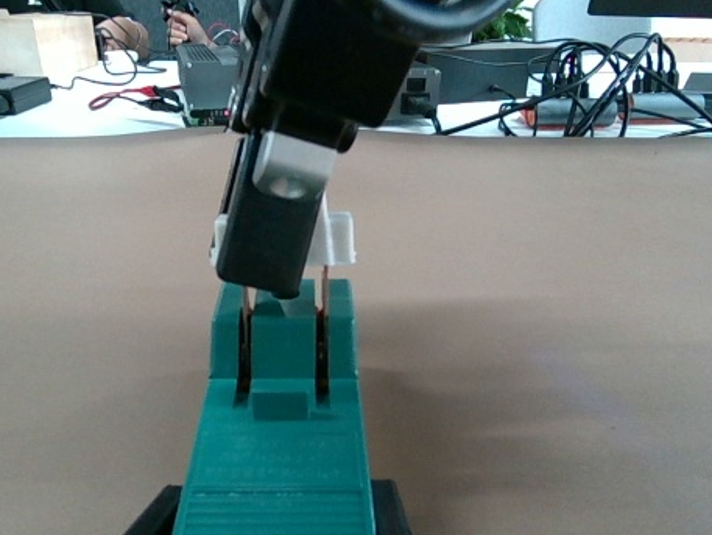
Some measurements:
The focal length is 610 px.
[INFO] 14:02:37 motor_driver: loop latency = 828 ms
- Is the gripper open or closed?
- It's hard to tell, because the black arm part hides much of the gripper's tip.
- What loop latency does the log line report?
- 828 ms
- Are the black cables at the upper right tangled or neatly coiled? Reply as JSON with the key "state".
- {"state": "tangled"}
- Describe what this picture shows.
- A green and black mechanical device stands out against a plain brown surface, with electronics, cables and a person's hands in the background.
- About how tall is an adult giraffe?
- An adult giraffe is usually about 4.3 to 5.5 metres tall.
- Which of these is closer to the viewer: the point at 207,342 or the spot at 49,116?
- Pretty sure it's the point at 207,342.
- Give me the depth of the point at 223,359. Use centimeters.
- About 16.4 cm.
